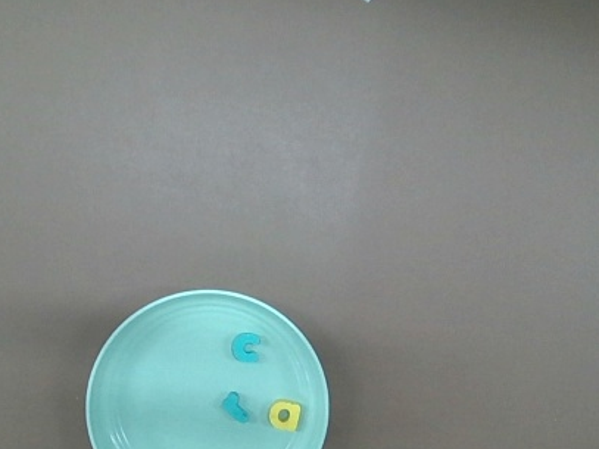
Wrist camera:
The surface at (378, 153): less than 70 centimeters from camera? Yes
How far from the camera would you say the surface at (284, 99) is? It's 48 centimeters away.
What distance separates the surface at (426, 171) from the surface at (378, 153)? I'd say 4 centimeters.
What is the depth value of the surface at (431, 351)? 50 centimeters from the camera.
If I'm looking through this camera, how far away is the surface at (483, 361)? About 50 centimeters from the camera.
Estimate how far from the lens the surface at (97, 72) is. Estimated at 47 centimeters.
